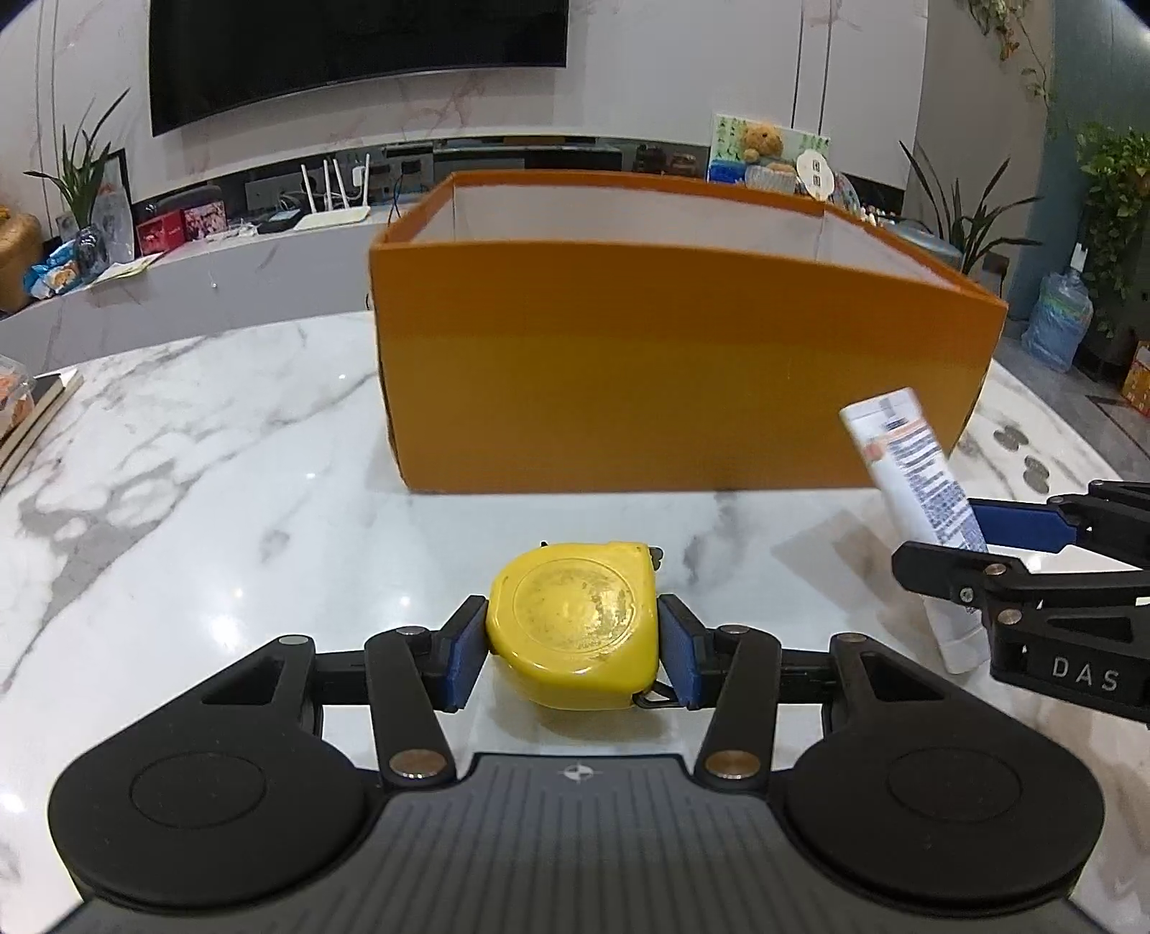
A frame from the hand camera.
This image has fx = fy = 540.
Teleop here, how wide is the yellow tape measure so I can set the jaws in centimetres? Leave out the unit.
4.3
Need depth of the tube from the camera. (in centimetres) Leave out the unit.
16.0
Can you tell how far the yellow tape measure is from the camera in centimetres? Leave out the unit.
12.9
